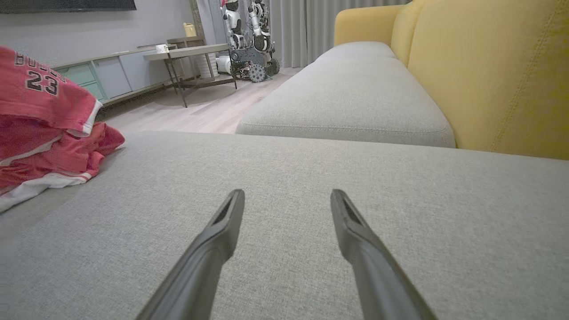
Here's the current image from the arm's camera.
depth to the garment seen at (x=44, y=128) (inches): 11.0
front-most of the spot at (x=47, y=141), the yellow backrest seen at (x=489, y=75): spot at (x=47, y=141)
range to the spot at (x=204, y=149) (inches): 15.0
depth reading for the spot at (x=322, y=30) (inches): 122.4
